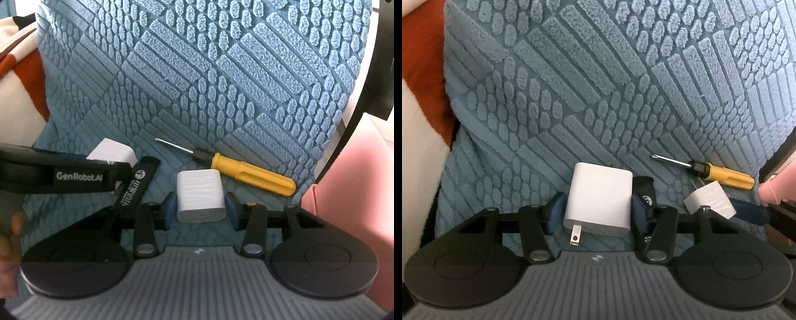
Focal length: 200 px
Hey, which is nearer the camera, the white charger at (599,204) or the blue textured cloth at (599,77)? The nearer one is the blue textured cloth.
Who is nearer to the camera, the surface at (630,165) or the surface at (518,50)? The surface at (518,50) is closer.
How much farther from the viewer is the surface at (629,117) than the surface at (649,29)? Around 4.3 cm, I think.
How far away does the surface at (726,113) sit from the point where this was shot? 12.8 cm or so.
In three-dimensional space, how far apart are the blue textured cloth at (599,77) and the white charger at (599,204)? ~8.2 cm
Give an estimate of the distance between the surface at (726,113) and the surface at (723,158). Just about 5.7 cm.
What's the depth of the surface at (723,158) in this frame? Its depth is about 16.7 cm.
